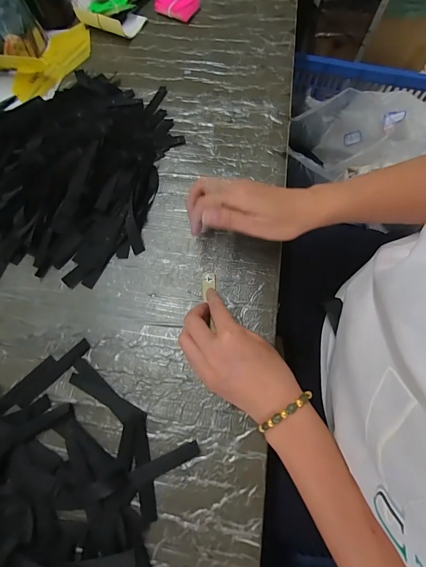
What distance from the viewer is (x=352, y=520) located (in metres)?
0.27

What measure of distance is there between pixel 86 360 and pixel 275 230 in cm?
25.4

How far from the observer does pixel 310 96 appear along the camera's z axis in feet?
2.38

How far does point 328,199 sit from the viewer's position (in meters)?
0.32

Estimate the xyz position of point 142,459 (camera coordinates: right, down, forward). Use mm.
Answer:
(-71, 172, 339)

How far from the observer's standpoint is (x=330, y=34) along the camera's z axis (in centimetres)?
97.0

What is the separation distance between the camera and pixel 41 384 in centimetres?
36.3

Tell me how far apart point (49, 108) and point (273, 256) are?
385 millimetres

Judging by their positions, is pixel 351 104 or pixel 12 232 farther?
pixel 351 104

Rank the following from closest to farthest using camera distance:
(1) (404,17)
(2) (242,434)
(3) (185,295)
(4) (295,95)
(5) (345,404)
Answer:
(5) (345,404), (2) (242,434), (3) (185,295), (4) (295,95), (1) (404,17)

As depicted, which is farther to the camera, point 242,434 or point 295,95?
point 295,95

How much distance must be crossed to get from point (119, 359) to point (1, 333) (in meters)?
0.15

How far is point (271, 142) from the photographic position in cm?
42.8

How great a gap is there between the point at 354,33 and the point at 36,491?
136.6 cm

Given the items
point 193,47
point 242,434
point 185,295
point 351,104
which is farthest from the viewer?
point 351,104

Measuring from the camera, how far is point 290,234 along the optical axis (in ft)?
1.06

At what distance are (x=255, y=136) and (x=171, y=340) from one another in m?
0.30

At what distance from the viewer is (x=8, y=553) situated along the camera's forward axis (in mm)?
314

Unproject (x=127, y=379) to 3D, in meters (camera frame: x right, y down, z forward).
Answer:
(-0.095, 0.102, 0.361)

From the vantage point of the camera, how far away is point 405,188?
0.34 metres

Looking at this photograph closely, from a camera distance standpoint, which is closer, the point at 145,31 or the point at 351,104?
the point at 145,31

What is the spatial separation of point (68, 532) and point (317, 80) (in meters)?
0.91

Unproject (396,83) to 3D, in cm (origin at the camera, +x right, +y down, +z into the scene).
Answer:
(42.4, -46.6, 68.8)
